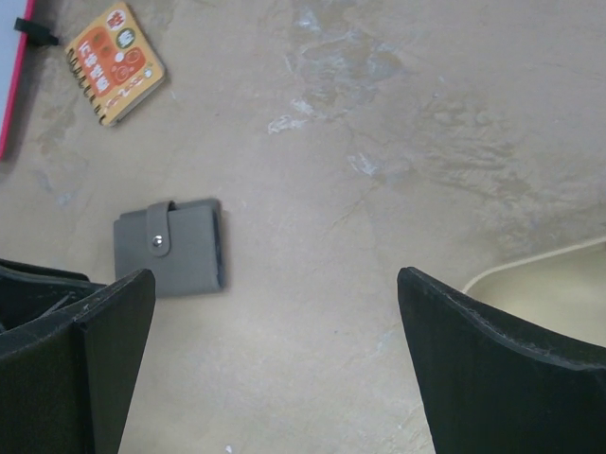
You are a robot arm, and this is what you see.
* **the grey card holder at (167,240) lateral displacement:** left: 99 mm
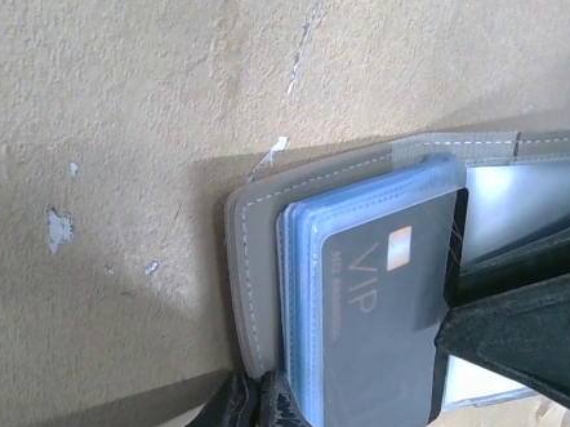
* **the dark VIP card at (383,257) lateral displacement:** right: 33 mm
